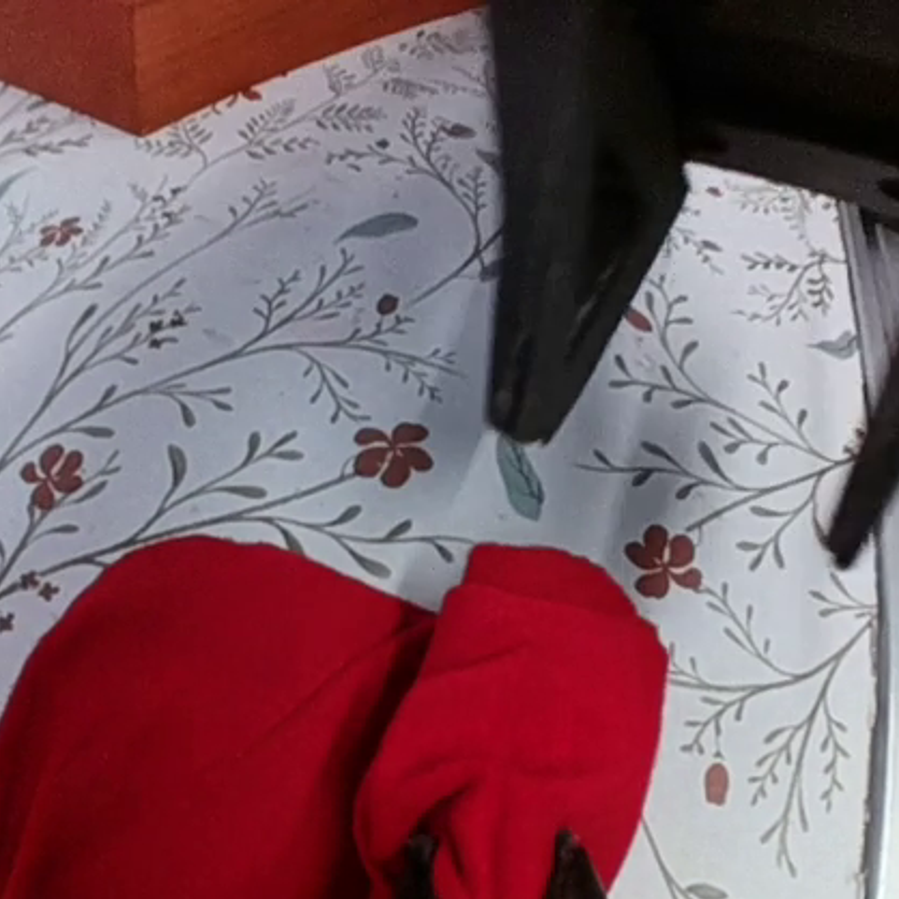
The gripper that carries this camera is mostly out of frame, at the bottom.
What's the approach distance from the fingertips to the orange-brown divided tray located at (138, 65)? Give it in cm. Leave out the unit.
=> 16.4
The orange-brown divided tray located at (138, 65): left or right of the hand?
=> left
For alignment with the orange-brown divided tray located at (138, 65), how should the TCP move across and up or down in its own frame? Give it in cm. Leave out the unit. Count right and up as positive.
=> (-11.5, 13.4)
